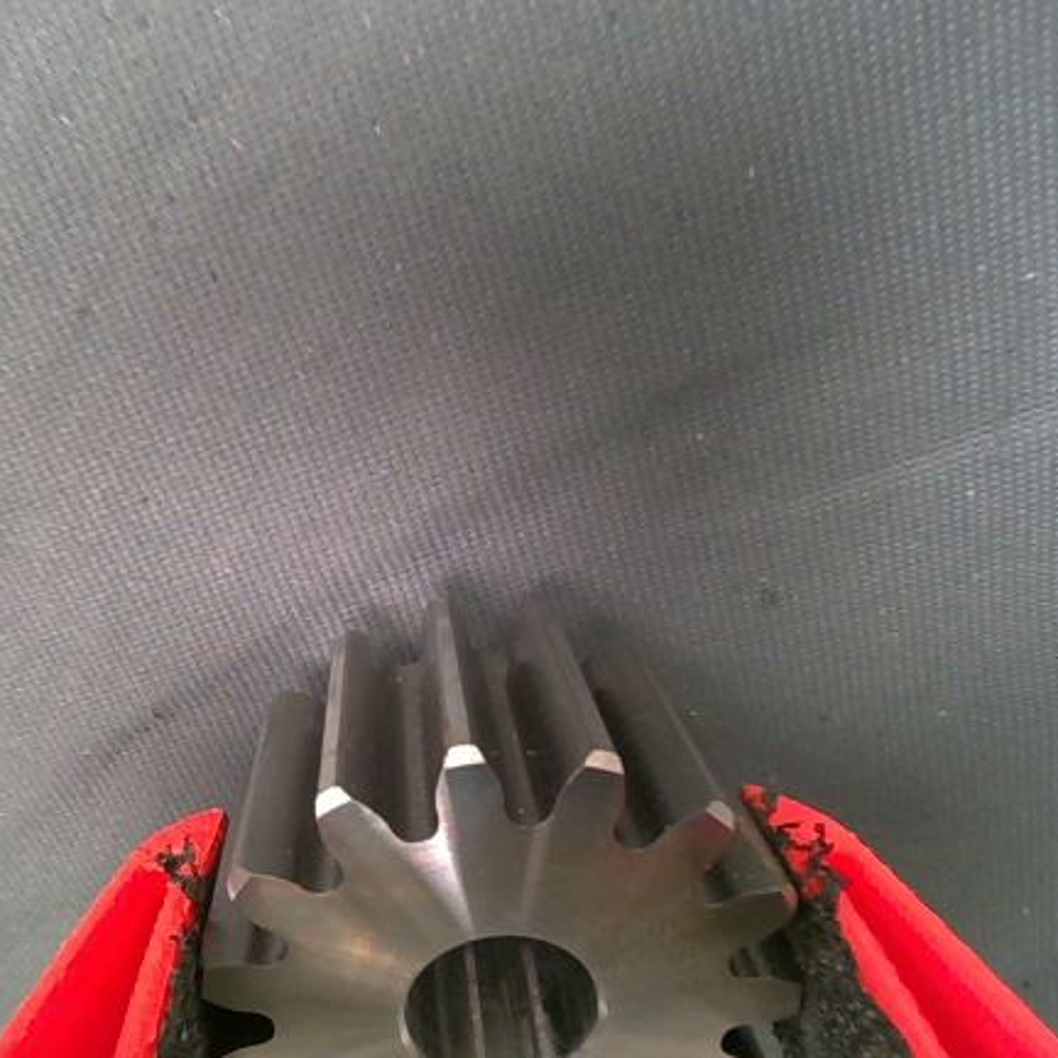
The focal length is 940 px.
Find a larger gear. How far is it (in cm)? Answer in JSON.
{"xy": [491, 929], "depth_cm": 7.3}
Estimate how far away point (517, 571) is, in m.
0.099
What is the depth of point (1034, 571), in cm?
10.0
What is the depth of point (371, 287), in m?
0.085
